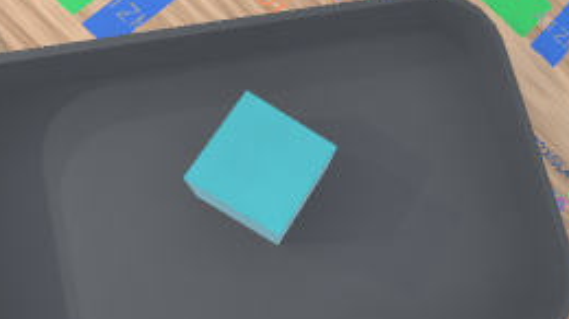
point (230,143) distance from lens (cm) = 23
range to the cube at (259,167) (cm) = 22
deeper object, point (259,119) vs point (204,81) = point (204,81)
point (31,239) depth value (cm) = 26
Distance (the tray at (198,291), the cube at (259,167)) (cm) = 7
